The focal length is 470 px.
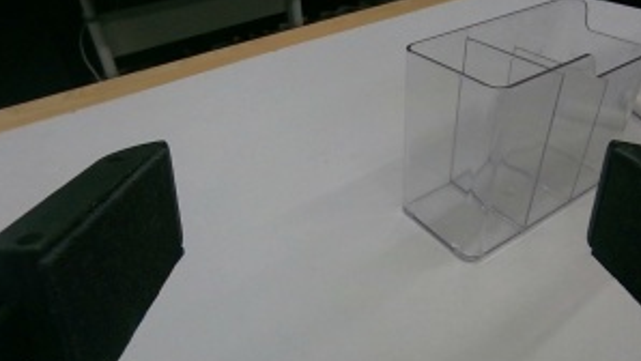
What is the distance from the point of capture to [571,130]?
228 millimetres

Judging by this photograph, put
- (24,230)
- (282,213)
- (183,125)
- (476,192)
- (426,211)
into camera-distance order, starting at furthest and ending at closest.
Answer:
(183,125) > (282,213) > (426,211) > (476,192) > (24,230)

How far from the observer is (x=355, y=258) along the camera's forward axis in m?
0.258

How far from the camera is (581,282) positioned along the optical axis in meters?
0.228

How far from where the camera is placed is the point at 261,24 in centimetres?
230.2

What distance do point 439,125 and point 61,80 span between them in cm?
195.2

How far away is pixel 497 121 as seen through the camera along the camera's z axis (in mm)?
192

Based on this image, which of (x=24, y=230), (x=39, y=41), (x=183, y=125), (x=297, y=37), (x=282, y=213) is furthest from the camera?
(x=39, y=41)

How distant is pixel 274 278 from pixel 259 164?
0.365ft

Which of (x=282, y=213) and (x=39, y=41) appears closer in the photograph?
(x=282, y=213)

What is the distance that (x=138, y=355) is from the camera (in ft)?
0.728

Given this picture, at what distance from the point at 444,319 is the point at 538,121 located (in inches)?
4.06

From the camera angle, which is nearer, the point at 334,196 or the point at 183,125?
the point at 334,196

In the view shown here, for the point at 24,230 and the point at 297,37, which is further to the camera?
the point at 297,37

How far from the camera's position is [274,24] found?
2323 mm

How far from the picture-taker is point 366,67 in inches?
18.02

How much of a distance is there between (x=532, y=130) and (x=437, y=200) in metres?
0.064

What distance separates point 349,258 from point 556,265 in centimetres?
11.0

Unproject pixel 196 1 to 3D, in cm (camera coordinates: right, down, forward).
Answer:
(-46.1, -67.6, 179.3)

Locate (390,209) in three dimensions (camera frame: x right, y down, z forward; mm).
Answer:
(44, 18, 288)

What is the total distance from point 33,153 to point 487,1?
537 mm

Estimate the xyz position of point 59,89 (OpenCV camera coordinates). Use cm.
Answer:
(-99.6, -35.0, 185.6)

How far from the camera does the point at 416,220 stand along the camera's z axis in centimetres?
27.7
